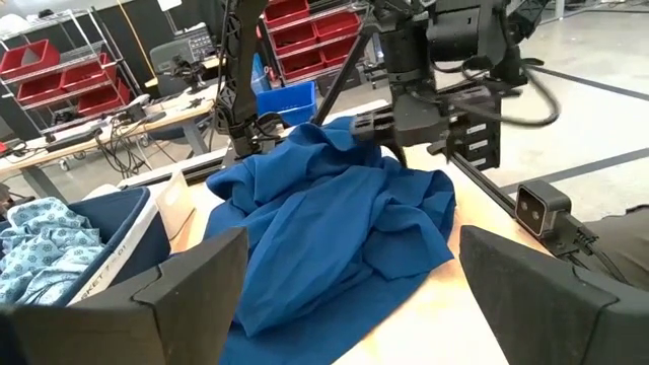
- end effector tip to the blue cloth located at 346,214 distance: 0.223 meters
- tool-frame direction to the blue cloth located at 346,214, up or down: down
